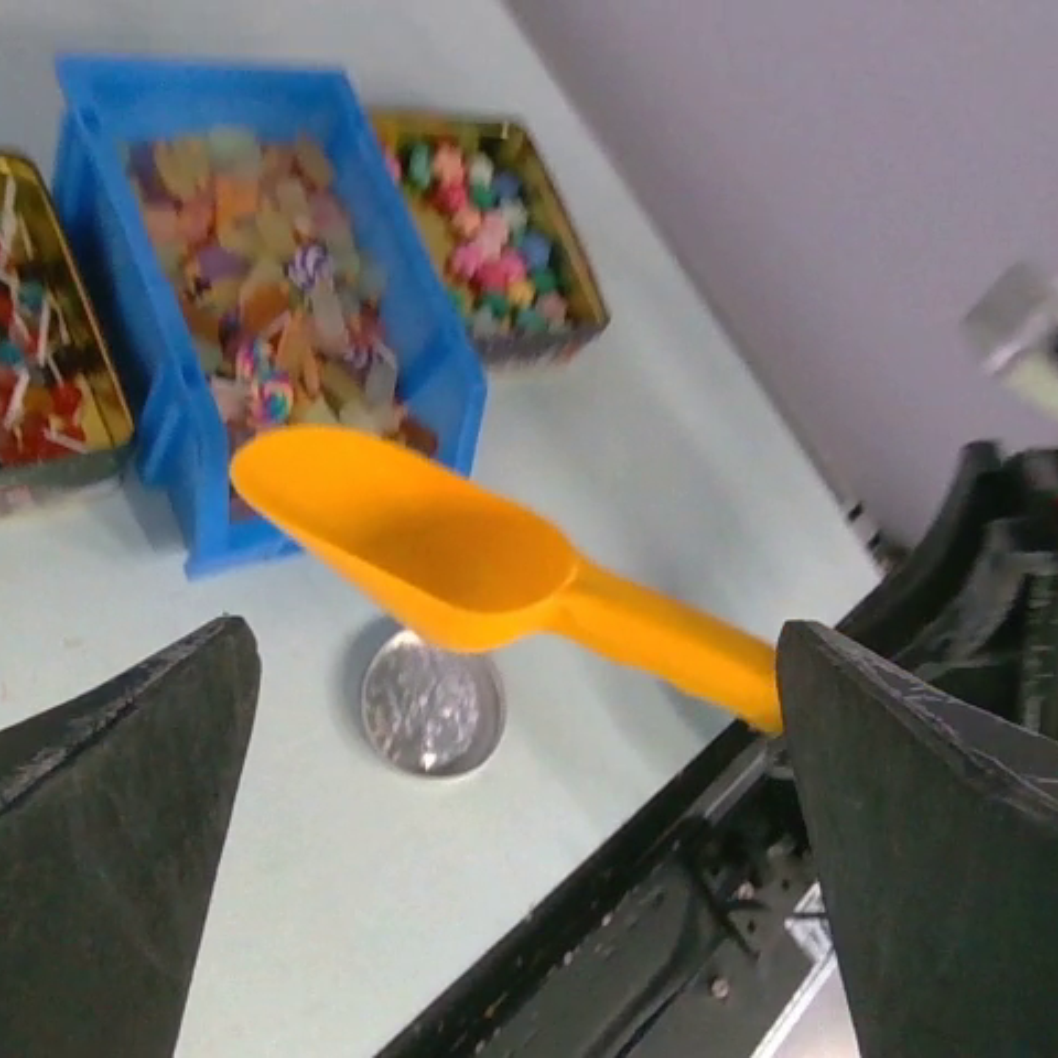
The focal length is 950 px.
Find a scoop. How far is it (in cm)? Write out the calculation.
Pixel: (422, 543)
Edges: (476, 654), (544, 518)
Span in the image = √((544 - 476)² + (654 - 518)²) = 152 px
Real span ≈ 5.4 cm
Distance = focal length × real span / span in the image = 950 × 5.4 / 152 = 33.8 cm
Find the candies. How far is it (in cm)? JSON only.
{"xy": [267, 265], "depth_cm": 49.5}
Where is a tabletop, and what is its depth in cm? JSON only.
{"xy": [620, 439], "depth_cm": 68.2}
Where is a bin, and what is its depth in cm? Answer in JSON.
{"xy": [124, 331], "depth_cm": 47.6}
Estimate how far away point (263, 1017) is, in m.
0.432
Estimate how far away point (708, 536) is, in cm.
69.1
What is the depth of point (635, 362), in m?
0.720
